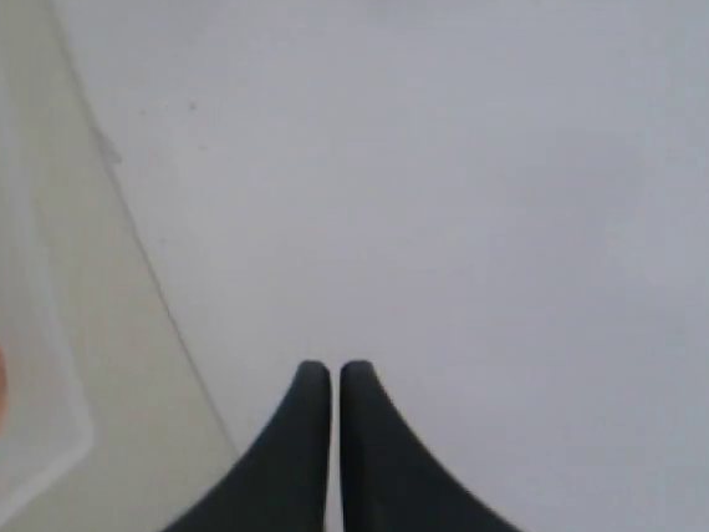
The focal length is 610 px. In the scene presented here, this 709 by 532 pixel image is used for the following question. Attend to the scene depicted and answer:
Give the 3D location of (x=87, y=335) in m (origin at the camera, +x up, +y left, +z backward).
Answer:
(-0.036, 0.139, -0.321)

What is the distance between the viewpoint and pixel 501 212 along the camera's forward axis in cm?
27.1

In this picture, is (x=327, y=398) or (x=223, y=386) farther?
(x=223, y=386)

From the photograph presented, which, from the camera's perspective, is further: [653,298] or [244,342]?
[244,342]

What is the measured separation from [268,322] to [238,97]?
12.7cm

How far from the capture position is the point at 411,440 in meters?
0.09

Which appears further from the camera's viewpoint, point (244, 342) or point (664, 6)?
point (244, 342)

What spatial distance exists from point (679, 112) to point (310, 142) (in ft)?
0.51

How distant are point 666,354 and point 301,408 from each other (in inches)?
9.37

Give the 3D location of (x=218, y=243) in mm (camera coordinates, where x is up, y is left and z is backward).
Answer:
(12, 75, -335)

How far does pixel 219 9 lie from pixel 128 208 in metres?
0.13

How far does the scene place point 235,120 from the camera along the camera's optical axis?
0.971 feet

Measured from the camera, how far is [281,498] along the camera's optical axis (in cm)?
7.3

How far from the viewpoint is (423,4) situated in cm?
24.4

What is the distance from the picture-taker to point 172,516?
364mm

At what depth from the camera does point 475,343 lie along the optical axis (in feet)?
1.01

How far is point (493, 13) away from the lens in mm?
237

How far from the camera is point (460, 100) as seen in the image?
0.838 ft

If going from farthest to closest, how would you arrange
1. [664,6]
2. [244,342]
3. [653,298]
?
[244,342]
[653,298]
[664,6]

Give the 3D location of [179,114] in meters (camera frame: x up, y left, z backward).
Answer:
(0.076, 0.088, -0.304)

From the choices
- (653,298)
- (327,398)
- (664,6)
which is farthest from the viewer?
(653,298)

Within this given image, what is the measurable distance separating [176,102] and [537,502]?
0.28m

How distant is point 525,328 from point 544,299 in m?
0.02
